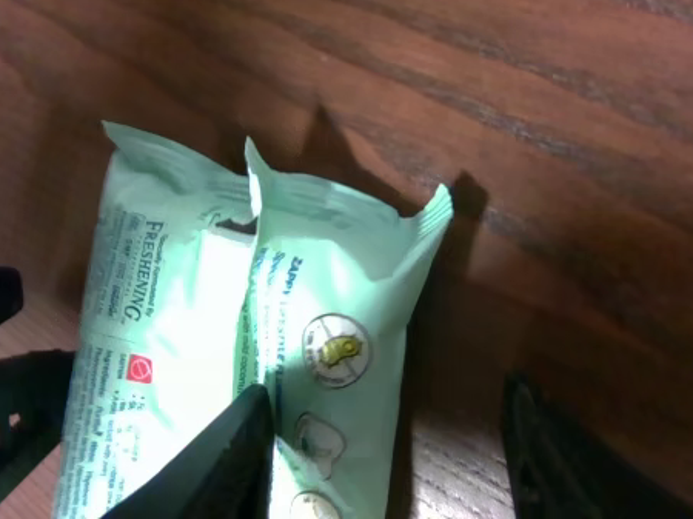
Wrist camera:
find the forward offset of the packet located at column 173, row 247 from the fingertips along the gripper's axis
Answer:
0.015m
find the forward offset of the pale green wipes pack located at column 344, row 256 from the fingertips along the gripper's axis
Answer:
0.008m
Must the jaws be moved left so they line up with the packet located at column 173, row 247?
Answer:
yes
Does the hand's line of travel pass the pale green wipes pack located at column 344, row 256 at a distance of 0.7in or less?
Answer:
no
